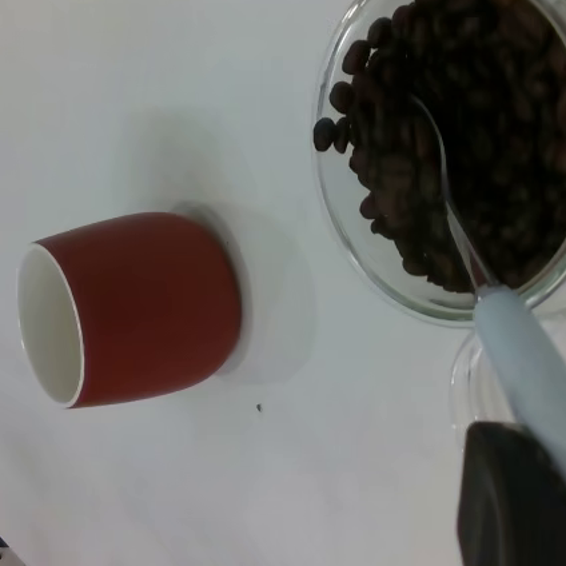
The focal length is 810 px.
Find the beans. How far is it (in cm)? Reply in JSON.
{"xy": [481, 119], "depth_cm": 19.8}
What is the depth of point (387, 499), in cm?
34.4
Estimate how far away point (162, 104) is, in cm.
43.7
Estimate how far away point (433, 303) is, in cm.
21.5
